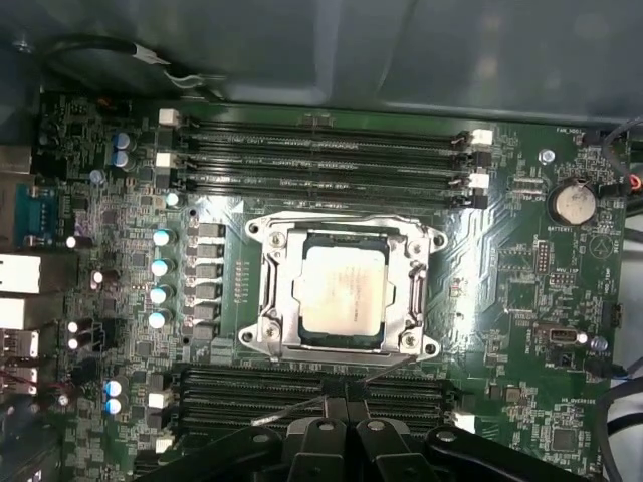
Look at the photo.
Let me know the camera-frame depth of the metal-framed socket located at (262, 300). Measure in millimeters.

Approx. 203 mm.

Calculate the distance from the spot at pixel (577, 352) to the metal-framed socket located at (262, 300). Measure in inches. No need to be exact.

Approx. 7 in.

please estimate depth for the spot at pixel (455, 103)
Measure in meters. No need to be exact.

Approx. 0.19 m.

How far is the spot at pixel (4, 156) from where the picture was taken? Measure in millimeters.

Approx. 180 mm.

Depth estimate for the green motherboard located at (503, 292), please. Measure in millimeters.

Approx. 207 mm.

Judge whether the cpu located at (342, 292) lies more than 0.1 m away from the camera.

Yep.

